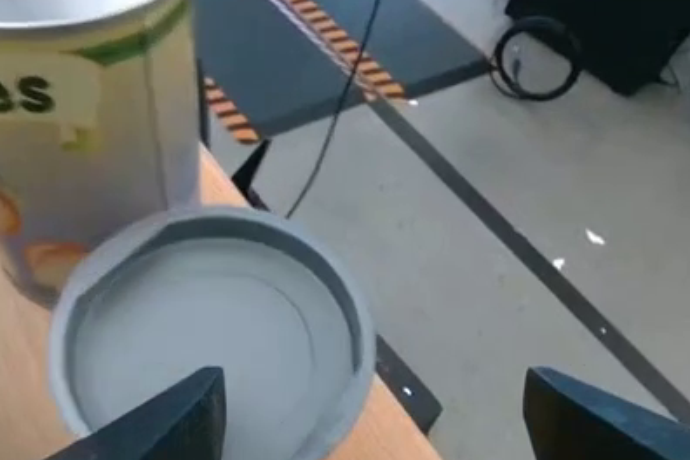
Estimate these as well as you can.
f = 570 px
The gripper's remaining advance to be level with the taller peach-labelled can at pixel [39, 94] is 2.1 cm.
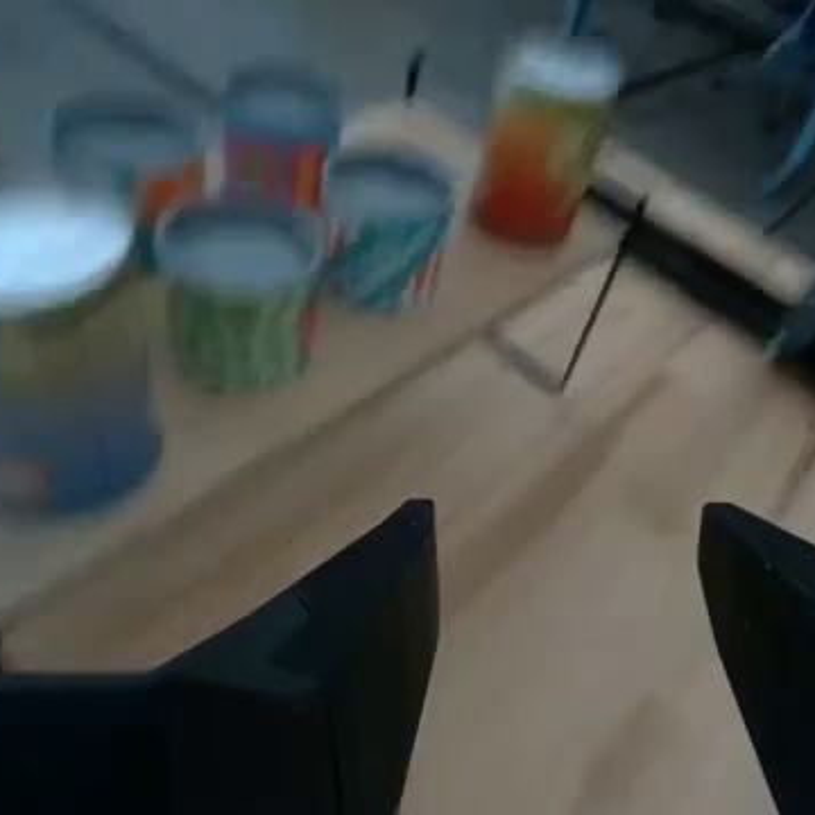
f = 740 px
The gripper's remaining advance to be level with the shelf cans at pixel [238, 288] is 17.5 cm.
